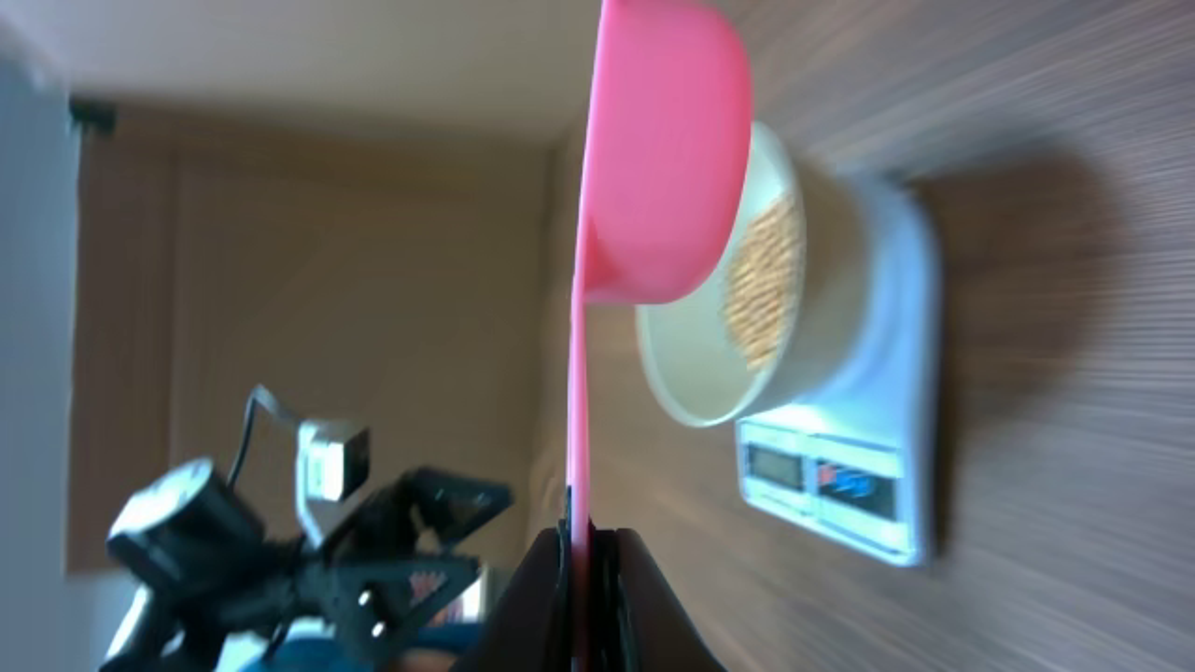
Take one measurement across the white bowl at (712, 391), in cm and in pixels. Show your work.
Real size ≈ 15.3 cm
Opposite edges: (682, 423), (836, 182)
Size in pixels = √((836 − 682)² + (423 − 182)²) = 286 px
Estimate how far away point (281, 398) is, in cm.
101.3
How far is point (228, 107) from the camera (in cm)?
96.6
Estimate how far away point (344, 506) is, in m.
0.406
